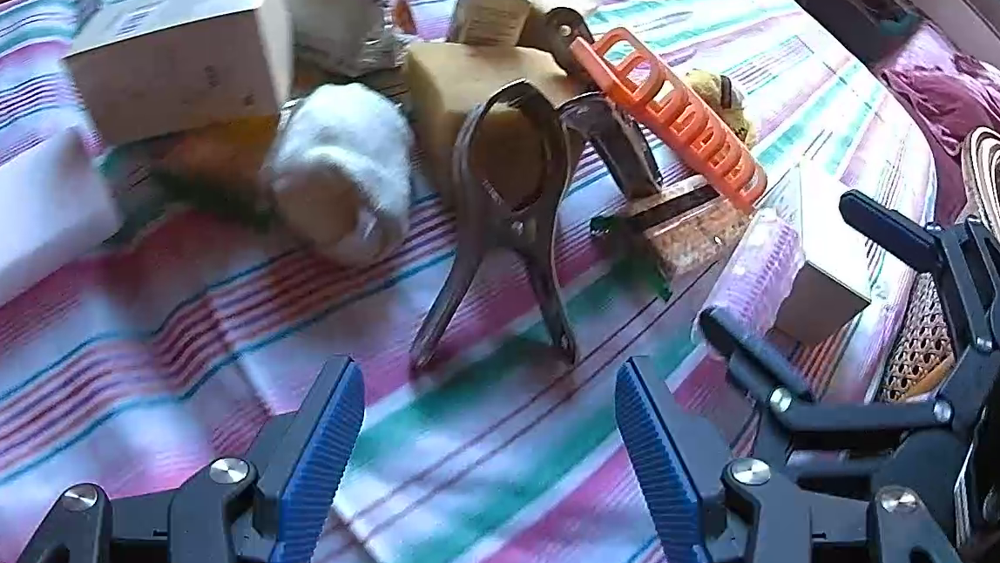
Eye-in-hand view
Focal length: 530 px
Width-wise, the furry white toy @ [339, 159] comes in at 6cm.
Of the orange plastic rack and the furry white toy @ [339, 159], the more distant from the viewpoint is the orange plastic rack.
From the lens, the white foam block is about 16cm away.
